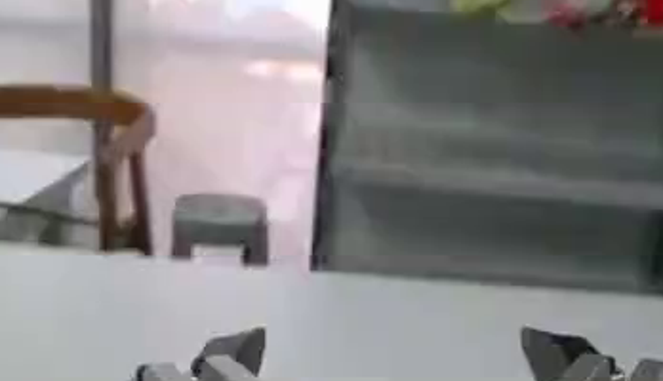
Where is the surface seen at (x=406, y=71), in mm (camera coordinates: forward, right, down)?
(1633, 198, -311)

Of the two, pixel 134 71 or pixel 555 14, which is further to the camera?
pixel 134 71

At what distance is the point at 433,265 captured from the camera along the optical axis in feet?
5.693

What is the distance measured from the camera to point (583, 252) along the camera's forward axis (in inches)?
67.09

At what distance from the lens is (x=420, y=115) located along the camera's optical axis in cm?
166.0

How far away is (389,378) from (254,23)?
1.497 metres

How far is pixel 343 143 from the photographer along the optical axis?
148.5cm

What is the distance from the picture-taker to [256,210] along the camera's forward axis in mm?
1718

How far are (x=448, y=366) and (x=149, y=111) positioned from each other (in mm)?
1313

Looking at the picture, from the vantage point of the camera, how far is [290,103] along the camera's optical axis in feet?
6.082

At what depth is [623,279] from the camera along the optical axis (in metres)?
1.709

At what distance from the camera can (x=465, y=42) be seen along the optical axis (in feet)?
5.259

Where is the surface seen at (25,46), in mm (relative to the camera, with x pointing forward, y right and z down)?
(1898, -906, -427)

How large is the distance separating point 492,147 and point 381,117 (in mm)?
304

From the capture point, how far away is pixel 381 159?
4.547ft

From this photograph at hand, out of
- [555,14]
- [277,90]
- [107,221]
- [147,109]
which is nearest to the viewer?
[555,14]

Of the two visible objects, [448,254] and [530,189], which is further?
[448,254]

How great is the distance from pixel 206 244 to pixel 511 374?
4.068 feet

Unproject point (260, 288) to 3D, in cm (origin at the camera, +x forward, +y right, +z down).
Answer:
(60.5, -6.8, 9.4)

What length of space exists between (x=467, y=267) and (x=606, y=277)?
15.30 inches

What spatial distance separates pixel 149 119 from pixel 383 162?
61.6 centimetres

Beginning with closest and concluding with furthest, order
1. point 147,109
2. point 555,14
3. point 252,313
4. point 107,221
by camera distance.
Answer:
point 252,313, point 555,14, point 107,221, point 147,109

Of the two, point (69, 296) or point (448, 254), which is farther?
point (448, 254)
